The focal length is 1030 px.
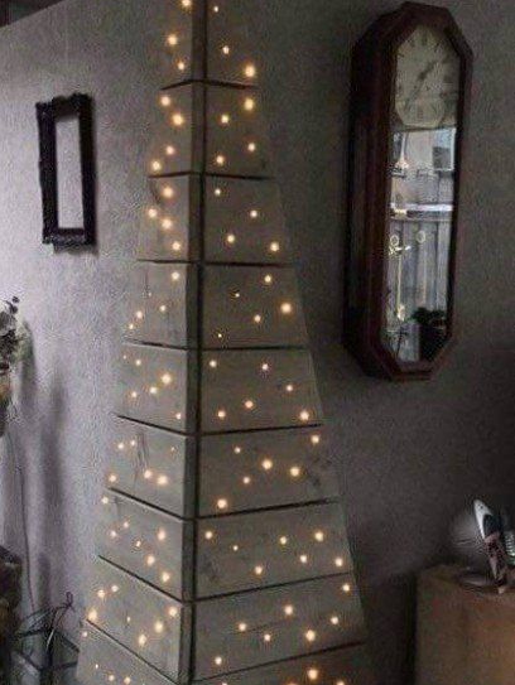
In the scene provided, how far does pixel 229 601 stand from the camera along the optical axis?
2334 millimetres

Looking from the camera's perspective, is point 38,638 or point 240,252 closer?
point 240,252

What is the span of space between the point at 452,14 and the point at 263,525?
1408 millimetres

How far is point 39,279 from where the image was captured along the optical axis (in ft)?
10.6

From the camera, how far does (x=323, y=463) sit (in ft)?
8.09

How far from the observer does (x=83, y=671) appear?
8.70ft

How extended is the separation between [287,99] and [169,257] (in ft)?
1.57

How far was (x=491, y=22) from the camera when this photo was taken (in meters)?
2.79

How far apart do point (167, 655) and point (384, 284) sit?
3.36 ft

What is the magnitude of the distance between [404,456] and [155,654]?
86 cm

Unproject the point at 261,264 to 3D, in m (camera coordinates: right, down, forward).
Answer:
(0.01, -0.18, 2.38)

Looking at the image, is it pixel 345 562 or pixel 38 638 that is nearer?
pixel 345 562

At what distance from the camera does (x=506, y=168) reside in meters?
2.86

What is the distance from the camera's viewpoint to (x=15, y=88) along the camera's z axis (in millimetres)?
3317

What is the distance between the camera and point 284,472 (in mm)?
2408

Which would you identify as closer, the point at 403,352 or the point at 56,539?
the point at 403,352

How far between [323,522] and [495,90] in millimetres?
1263

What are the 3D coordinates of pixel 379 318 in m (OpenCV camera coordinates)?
(0.30, -0.06, 2.54)

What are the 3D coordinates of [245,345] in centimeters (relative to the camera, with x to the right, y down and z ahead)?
(-3, 1, 236)

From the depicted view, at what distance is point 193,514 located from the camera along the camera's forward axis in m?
2.29

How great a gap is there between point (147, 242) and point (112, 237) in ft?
1.30
